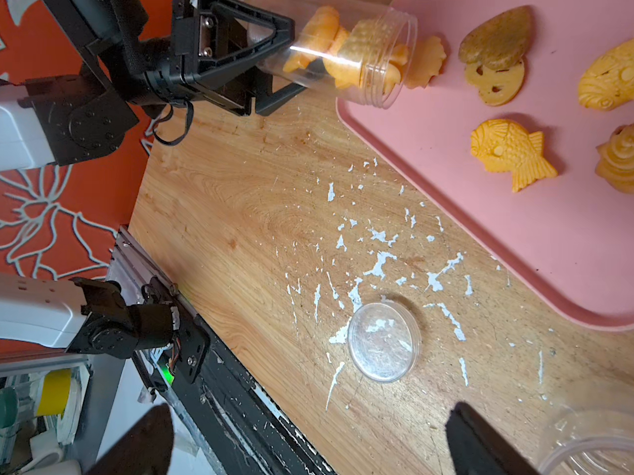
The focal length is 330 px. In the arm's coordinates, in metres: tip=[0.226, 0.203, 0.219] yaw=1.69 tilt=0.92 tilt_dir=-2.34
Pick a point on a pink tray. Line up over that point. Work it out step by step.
Pink tray: at (612, 255)
Spot straight below the gripper: (487, 351)
Error right in the image ~ 0.078 m
Error up in the image ~ 0.061 m
Image right, in the arm's axes = (cos(yaw), sin(yaw)) = (cos(1.69), sin(1.69)) = (-0.119, 0.993)
Image up, in the arm's axes = (-sin(yaw), cos(yaw)) = (-0.993, -0.119)
Move = error right * image right + error up * image up = 0.078 * (-0.119, 0.993) + 0.061 * (-0.993, -0.119) = (-0.070, 0.070) m
New position = tip + move = (0.226, 0.203) + (-0.070, 0.070) = (0.156, 0.273) m
Distance to move = sqrt((-0.070)**2 + 0.070**2) = 0.099 m
Lined up before the move (within 0.02 m)? 0.099 >= 0.02, so no
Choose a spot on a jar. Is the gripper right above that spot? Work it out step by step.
Jar: at (348, 53)
Spot straight below the gripper: (487, 351)
Error right in the image ~ -0.053 m
Error up in the image ~ 0.203 m
Image right, in the arm's axes = (cos(yaw), sin(yaw)) = (cos(1.69), sin(1.69)) = (-0.119, 0.993)
Image up, in the arm's axes = (-sin(yaw), cos(yaw)) = (-0.993, -0.119)
Move = error right * image right + error up * image up = -0.053 * (-0.119, 0.993) + 0.203 * (-0.993, -0.119) = (-0.195, -0.077) m
New position = tip + move = (0.226, 0.203) + (-0.195, -0.077) = (0.031, 0.126) m
Distance to move = sqrt((-0.195)**2 + (-0.077)**2) = 0.210 m
Lined up (within 0.02 m)? 0.210 >= 0.02, so no
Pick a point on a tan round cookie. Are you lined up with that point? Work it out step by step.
Tan round cookie: at (496, 43)
Spot straight below the gripper: (487, 351)
Error right in the image ~ 0.032 m
Error up in the image ~ 0.214 m
Image right, in the arm's axes = (cos(yaw), sin(yaw)) = (cos(1.69), sin(1.69)) = (-0.119, 0.993)
Image up, in the arm's axes = (-sin(yaw), cos(yaw)) = (-0.993, -0.119)
Move = error right * image right + error up * image up = 0.032 * (-0.119, 0.993) + 0.214 * (-0.993, -0.119) = (-0.216, 0.006) m
New position = tip + move = (0.226, 0.203) + (-0.216, 0.006) = (0.010, 0.209) m
Distance to move = sqrt((-0.216)**2 + 0.006**2) = 0.216 m
Lined up (within 0.02 m)? 0.216 >= 0.02, so no
